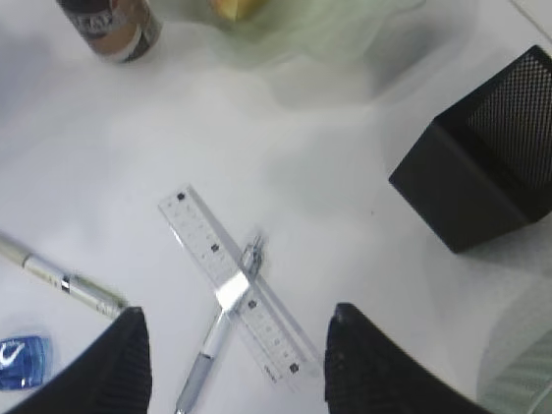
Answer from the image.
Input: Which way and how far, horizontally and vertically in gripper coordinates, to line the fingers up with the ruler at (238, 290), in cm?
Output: right 0.6 / down 11.5
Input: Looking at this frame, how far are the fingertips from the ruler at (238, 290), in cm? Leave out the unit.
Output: 22.1
